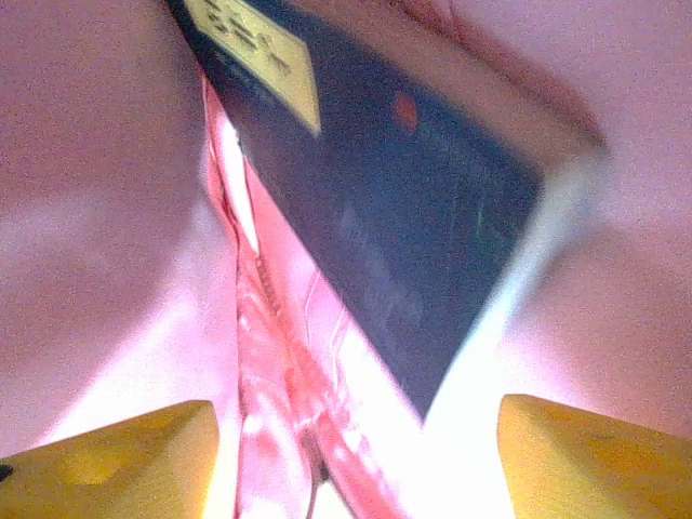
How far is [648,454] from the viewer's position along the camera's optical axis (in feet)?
0.22

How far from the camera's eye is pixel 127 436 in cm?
7.4

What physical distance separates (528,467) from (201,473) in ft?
0.21

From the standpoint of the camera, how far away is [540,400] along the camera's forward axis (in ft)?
0.27

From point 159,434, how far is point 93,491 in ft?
0.05

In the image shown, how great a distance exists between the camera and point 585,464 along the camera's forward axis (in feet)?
0.20

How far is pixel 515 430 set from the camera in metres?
0.09

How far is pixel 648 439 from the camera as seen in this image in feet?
0.23

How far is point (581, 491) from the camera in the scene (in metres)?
0.06

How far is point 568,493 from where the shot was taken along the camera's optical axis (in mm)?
65

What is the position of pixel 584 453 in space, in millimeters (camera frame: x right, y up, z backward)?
(37, -29, -65)

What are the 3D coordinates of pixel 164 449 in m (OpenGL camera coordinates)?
(-0.031, -0.031, -0.072)

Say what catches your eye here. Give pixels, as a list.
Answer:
- dark book (411, 216)
